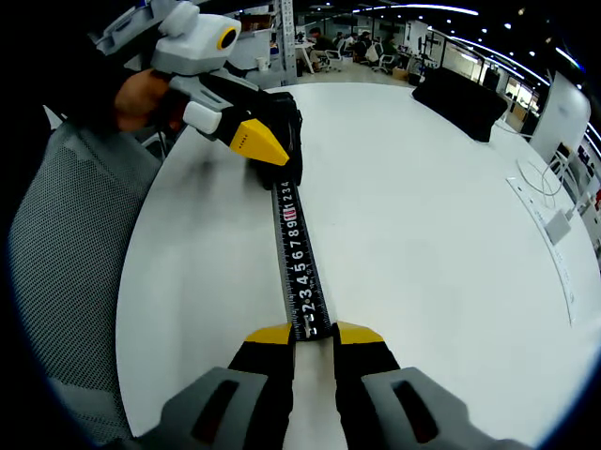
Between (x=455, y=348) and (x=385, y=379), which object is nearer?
(x=385, y=379)

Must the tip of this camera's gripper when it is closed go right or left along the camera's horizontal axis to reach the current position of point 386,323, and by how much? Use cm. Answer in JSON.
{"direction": "right", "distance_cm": 5.1}

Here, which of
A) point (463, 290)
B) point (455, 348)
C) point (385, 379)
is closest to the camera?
point (385, 379)

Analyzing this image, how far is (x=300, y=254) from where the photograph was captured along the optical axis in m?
0.139

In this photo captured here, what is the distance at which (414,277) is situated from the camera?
13.9cm

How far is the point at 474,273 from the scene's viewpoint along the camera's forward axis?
13.4cm

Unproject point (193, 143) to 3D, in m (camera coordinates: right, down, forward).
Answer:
(-0.199, -0.151, 0.283)

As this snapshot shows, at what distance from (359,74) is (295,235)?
452.4 centimetres

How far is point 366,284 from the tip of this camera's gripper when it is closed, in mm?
47

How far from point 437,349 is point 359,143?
246 mm

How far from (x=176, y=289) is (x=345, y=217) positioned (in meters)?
0.164

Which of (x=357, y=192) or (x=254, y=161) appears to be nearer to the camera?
(x=357, y=192)

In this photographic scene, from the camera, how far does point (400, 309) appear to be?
12.6 cm

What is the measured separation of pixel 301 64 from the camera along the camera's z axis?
3205mm

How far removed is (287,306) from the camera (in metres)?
0.130

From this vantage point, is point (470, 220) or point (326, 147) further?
point (326, 147)

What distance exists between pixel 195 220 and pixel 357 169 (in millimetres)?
183

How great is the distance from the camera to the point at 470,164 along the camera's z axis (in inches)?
8.81

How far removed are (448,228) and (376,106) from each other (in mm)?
297

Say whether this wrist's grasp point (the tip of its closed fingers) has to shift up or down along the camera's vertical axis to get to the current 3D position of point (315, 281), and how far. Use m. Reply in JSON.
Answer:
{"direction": "up", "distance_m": 0.028}

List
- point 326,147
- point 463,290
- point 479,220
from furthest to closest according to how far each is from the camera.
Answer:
point 326,147
point 479,220
point 463,290

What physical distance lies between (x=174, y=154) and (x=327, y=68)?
454.1 cm

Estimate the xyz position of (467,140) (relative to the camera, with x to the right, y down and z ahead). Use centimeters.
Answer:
(31.6, -18.0, 27.2)

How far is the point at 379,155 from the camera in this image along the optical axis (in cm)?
22.6

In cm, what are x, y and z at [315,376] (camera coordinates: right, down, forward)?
(0.5, 9.5, 10.4)

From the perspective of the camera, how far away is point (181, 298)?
0.136m

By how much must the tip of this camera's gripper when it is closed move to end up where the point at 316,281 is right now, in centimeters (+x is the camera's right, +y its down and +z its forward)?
(0.2, -2.8, 0.2)
